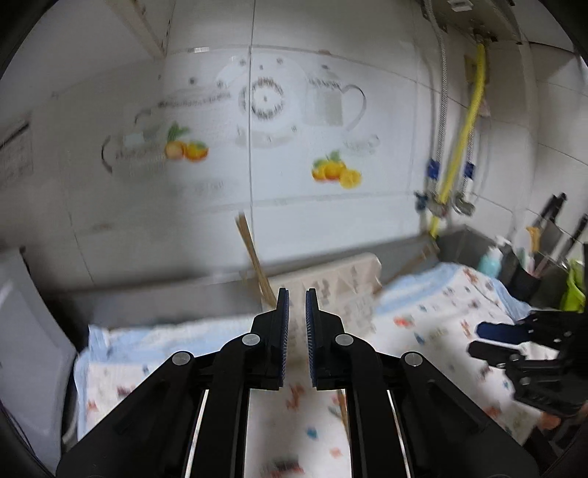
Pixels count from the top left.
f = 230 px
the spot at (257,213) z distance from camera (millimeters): 357
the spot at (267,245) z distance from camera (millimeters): 389
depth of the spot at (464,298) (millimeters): 449
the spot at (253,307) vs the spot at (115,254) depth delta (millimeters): 106
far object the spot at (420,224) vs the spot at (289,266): spot at (420,224)
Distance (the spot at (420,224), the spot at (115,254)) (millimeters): 661
